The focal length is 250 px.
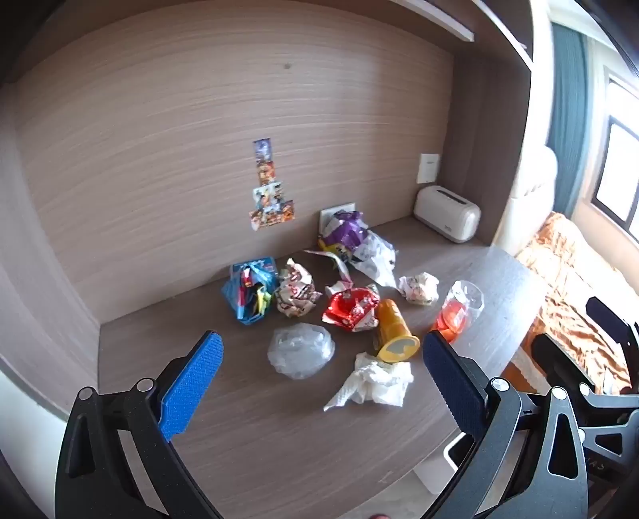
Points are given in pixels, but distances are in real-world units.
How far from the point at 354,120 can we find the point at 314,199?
6.71 inches

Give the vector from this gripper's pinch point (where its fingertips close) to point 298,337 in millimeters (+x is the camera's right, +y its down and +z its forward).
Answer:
(-25, 52, 163)

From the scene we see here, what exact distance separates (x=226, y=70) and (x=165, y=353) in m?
0.423

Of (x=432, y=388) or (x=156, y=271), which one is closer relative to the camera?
(x=432, y=388)

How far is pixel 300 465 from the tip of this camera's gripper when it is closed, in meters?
0.205

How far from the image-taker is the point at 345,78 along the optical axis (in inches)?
12.92

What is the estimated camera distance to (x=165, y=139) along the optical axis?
0.253 meters

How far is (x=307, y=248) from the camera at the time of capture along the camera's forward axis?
51.3cm

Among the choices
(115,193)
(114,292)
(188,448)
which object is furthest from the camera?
(114,292)

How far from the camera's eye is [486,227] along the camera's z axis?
53.2cm

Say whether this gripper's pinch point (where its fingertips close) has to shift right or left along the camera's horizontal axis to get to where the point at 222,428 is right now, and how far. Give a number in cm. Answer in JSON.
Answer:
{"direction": "left", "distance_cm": 11.7}

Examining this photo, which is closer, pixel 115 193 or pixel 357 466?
pixel 357 466

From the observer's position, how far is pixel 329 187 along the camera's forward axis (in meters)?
0.454

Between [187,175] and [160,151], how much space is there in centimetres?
5.7

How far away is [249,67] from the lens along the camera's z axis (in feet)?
0.821

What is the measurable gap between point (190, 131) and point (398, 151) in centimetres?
42.1

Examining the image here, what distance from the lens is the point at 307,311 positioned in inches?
15.16

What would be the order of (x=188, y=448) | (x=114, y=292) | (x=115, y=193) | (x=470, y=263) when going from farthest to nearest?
(x=470, y=263) > (x=114, y=292) > (x=115, y=193) > (x=188, y=448)

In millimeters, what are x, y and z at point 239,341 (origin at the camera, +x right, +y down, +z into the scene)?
(-117, 110, 338)

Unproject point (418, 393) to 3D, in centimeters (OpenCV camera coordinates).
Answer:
(13.2, 16.8, 27.7)

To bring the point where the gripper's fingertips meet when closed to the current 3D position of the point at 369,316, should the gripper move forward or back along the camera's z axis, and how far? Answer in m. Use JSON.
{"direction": "forward", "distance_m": 0.188}

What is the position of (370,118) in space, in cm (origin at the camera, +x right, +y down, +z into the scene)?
(10.0, -28.5, 40.3)

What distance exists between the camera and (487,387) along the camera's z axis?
6.3 cm

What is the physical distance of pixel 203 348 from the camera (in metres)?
0.089

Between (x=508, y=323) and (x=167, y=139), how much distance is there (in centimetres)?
63.5

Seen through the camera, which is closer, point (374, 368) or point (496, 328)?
point (374, 368)

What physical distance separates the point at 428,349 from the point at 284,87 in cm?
37.8
